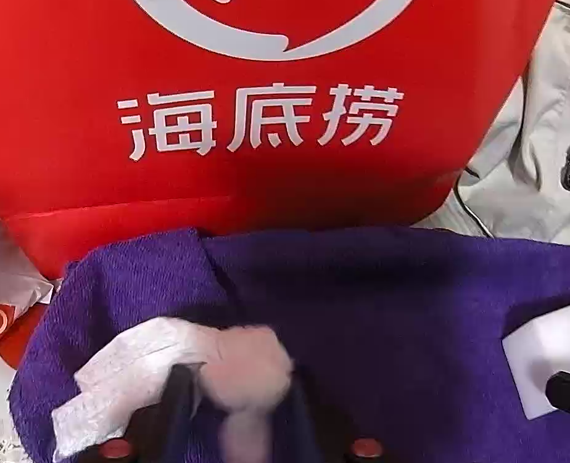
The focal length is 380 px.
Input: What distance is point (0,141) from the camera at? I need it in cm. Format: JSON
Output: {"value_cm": 9.7}
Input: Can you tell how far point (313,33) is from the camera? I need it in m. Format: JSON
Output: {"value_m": 0.100}
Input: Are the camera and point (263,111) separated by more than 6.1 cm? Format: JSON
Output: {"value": true}
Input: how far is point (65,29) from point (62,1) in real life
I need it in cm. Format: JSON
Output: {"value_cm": 0.9}
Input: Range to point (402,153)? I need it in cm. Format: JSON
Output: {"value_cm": 15.3}
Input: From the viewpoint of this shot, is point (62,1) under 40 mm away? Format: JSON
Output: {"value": false}
